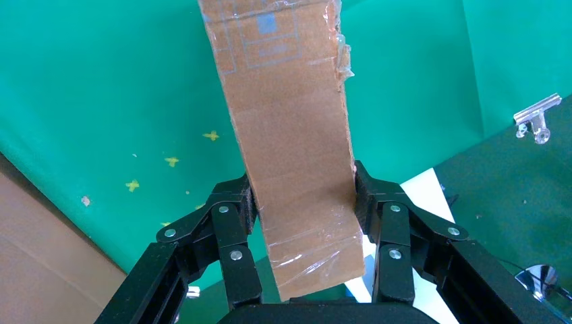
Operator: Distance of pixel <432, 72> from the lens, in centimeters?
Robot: 39.7 centimeters
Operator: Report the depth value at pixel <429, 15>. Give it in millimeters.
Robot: 360 millimeters
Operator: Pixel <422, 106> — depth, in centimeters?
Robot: 41.8 centimeters
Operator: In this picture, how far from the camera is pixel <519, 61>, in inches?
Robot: 16.7 inches
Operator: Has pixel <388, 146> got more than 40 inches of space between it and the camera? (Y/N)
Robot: N
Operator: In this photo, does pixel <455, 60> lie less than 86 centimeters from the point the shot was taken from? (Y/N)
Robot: Y
